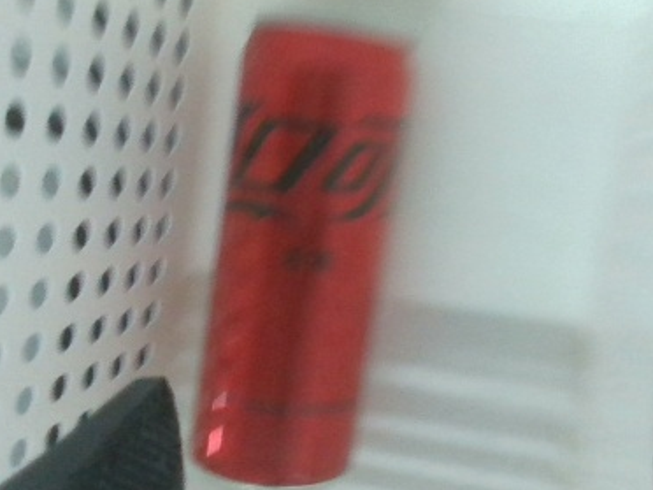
Along the direction of approach, how far does the white perforated dustbin lie ahead of the tips in centimeters? Round it.
Answer:
~10 centimetres
Am I, at my fingertips, closer than 5.9 centimetres to the red can?
Answer:
no
right of the claw: the white perforated dustbin?
Answer:
no
